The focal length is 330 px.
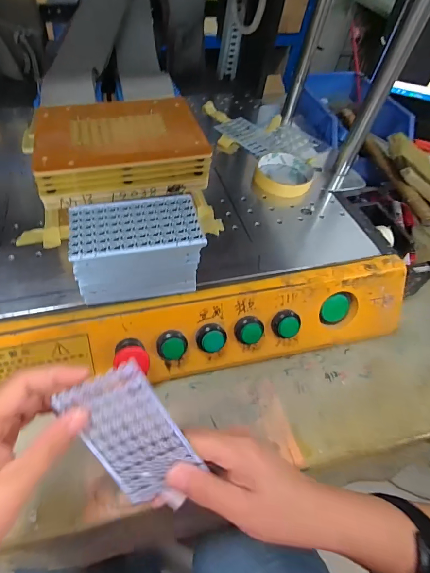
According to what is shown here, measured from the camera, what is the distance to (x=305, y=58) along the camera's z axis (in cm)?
52.5

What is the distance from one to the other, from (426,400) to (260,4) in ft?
2.038

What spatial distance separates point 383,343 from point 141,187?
0.347 meters

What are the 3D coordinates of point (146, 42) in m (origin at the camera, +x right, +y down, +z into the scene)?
(-0.136, -0.487, 0.584)

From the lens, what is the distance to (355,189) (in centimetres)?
51.2

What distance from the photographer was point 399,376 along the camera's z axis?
0.436 m

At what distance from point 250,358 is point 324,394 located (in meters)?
0.088

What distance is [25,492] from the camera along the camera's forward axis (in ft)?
0.688

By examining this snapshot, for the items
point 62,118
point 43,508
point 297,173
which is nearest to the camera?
point 43,508

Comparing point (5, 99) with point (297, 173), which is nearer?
point (297, 173)

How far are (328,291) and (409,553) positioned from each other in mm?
215

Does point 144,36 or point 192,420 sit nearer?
point 192,420

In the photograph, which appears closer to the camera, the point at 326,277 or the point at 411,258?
the point at 326,277

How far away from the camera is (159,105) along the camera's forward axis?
411mm

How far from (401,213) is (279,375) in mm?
369

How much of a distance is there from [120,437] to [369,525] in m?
0.198

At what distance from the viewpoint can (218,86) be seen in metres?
0.668

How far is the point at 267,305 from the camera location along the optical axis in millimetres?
384

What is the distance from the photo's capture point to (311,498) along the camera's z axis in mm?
292

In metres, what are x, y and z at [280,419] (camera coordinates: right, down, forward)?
(0.064, 0.134, 0.388)

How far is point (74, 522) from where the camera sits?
0.317m

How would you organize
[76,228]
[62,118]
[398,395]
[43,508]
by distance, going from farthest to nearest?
[398,395]
[62,118]
[43,508]
[76,228]

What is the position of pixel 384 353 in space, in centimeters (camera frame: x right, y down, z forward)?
(19.6, 7.3, 44.7)
